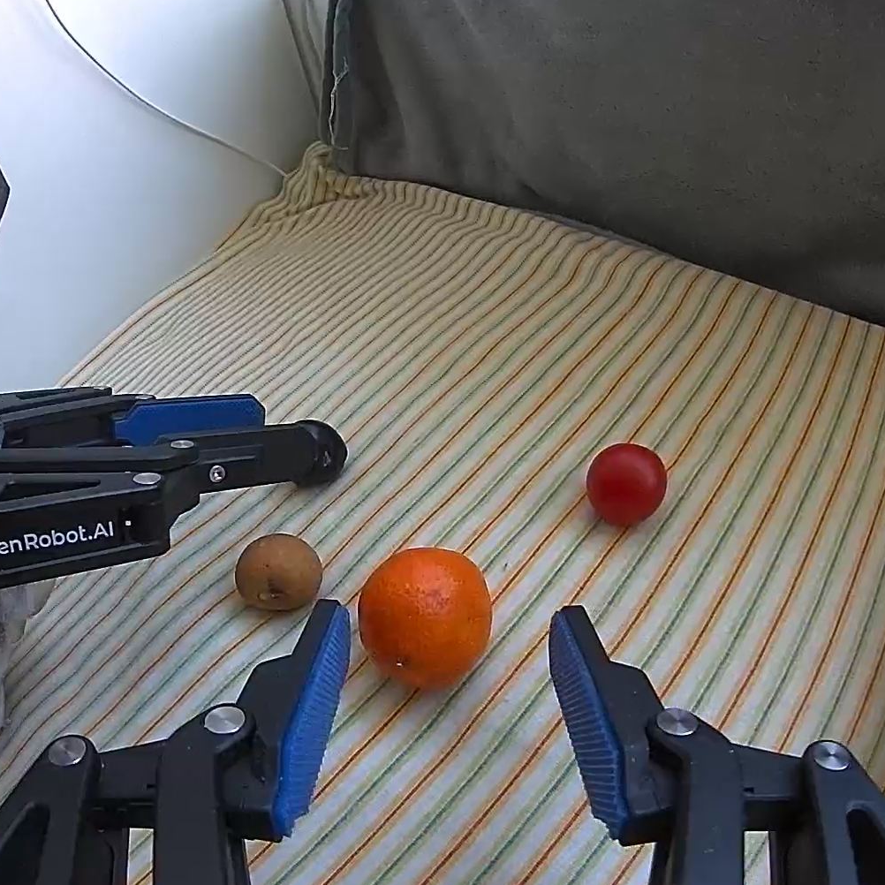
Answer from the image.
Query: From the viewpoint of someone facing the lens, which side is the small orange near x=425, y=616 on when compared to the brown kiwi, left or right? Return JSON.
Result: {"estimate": "left"}
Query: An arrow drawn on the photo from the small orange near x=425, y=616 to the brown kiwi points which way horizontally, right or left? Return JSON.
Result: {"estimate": "left"}
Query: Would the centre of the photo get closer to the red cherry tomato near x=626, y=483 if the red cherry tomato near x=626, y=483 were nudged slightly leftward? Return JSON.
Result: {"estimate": "yes"}
